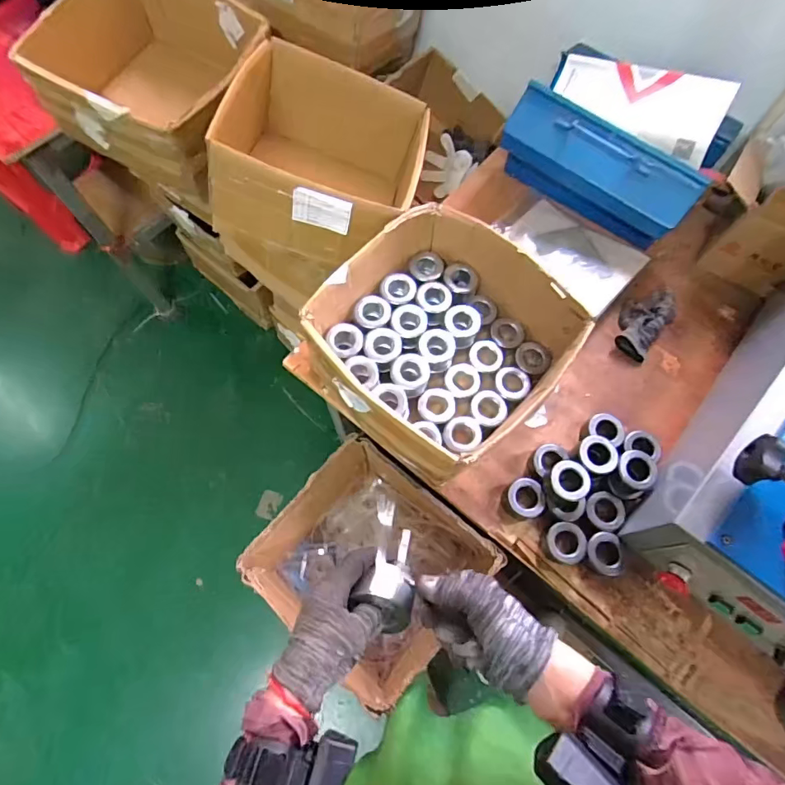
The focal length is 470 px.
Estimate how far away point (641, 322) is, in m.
0.85
